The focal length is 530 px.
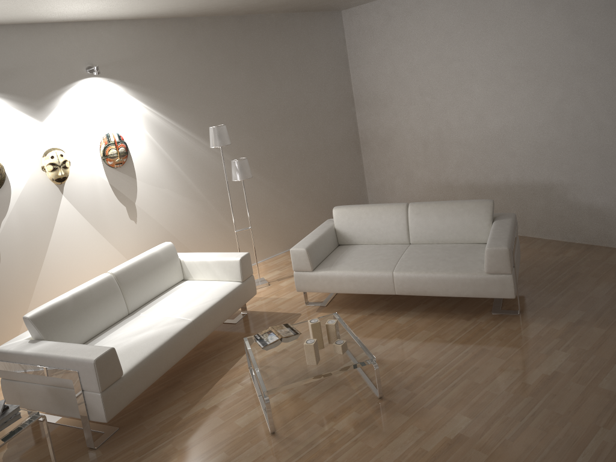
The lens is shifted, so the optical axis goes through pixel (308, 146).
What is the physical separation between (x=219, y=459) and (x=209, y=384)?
2.64 ft

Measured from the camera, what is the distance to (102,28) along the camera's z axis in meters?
4.91

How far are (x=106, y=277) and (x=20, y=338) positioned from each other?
701 mm

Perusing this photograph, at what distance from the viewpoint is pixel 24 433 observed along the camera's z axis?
3.40 meters

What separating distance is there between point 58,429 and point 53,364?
576mm

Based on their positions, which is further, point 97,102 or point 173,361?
point 97,102

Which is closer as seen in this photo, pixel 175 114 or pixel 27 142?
pixel 27 142

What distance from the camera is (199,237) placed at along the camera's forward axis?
18.2 ft

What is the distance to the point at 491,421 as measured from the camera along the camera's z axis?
283cm

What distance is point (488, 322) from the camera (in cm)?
389

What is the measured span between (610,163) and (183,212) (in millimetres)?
4124

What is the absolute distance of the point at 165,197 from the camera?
17.4 ft

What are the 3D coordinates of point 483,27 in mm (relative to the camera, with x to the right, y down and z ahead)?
(1820, -1232, 5466)

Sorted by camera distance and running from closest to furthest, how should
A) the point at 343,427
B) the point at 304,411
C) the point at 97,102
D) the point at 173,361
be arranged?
the point at 343,427 → the point at 304,411 → the point at 173,361 → the point at 97,102

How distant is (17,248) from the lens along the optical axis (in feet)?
14.6

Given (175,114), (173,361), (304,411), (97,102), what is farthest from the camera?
(175,114)

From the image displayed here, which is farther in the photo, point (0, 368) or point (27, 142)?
point (27, 142)

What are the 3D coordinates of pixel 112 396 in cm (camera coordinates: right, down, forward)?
(-114, 146, 309)

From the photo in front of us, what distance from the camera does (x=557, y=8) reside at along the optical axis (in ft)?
16.0

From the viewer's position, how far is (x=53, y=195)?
15.2 ft

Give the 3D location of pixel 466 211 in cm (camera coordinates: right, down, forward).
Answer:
(135, 55, 447)

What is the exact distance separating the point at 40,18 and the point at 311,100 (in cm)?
319

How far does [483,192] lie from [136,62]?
12.8 ft
